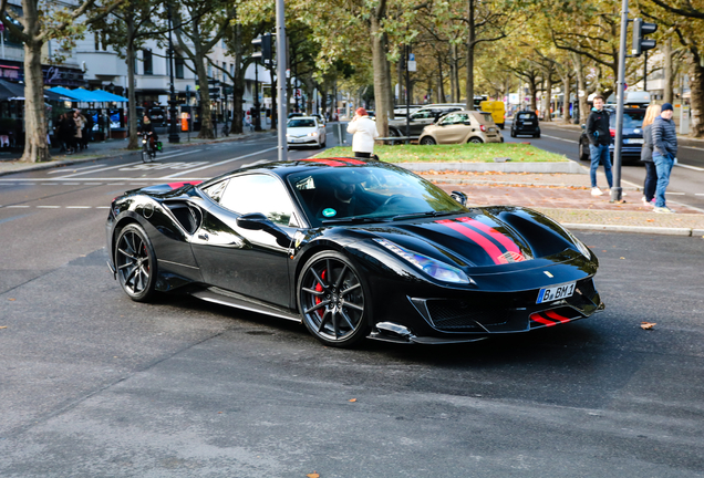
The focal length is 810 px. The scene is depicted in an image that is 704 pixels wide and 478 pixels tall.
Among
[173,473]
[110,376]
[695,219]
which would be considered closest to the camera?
[173,473]

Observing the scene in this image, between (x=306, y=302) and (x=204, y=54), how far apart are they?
154ft

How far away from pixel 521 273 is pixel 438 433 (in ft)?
5.17

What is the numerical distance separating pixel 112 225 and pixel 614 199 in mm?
9817

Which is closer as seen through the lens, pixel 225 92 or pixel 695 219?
pixel 695 219

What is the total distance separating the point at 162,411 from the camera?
4.39m

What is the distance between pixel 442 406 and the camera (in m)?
4.38

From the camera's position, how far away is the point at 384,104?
28125 millimetres

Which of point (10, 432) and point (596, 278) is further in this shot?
point (596, 278)

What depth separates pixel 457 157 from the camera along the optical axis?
22594 mm

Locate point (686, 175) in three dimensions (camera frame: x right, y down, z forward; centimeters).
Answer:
(851, -162, 2059)

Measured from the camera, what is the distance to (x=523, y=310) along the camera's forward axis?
511 centimetres

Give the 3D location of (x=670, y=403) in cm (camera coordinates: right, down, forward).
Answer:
(172, 89, 437)

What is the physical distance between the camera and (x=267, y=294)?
6004 millimetres

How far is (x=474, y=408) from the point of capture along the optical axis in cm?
432

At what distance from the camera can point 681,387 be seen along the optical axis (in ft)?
15.2

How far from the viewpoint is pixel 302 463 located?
11.9 feet

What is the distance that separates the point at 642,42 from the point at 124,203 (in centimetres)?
1049

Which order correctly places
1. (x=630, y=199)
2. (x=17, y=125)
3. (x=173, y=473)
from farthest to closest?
(x=17, y=125), (x=630, y=199), (x=173, y=473)

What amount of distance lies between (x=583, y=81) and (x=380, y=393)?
6568 centimetres

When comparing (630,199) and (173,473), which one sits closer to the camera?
(173,473)

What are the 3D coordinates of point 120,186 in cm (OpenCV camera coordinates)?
(-554, -126, 1936)

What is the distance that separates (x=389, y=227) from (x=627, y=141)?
20655 mm
